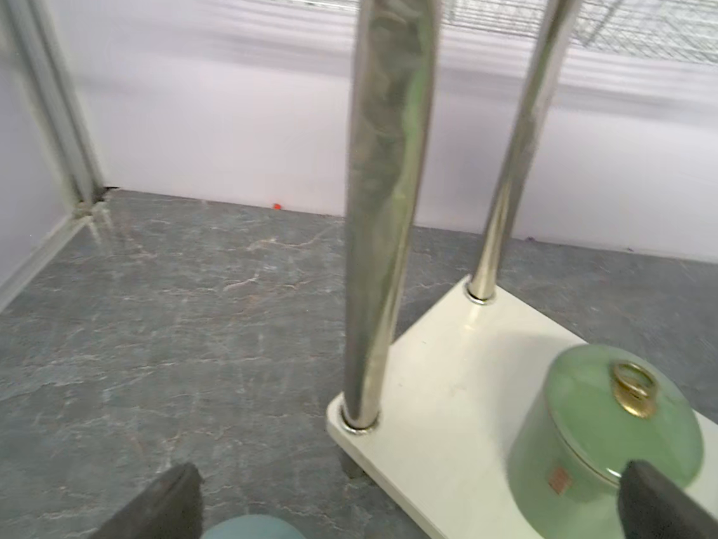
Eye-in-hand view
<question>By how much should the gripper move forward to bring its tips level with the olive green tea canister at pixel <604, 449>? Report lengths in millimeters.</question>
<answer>Around 78 mm to go.</answer>
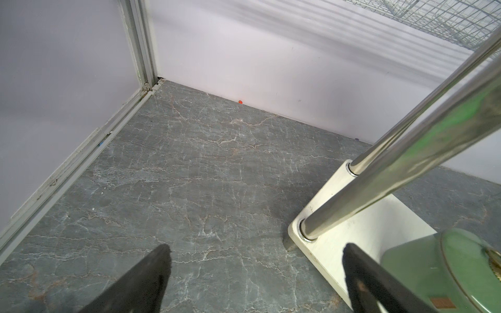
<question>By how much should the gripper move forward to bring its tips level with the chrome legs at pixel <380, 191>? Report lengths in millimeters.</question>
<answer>Around 48 mm to go.</answer>
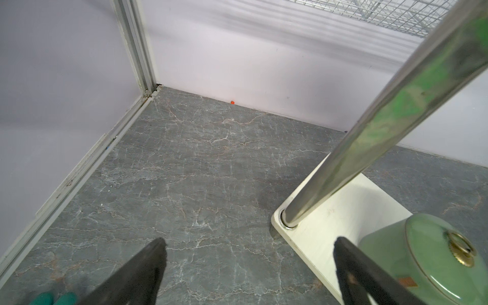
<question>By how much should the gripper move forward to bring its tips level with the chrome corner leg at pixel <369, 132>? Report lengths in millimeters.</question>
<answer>Around 48 mm to go.</answer>
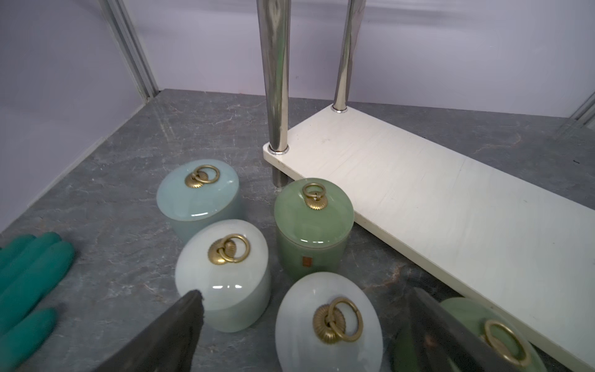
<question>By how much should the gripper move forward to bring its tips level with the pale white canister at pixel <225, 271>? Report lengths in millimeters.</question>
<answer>Around 51 mm to go.</answer>
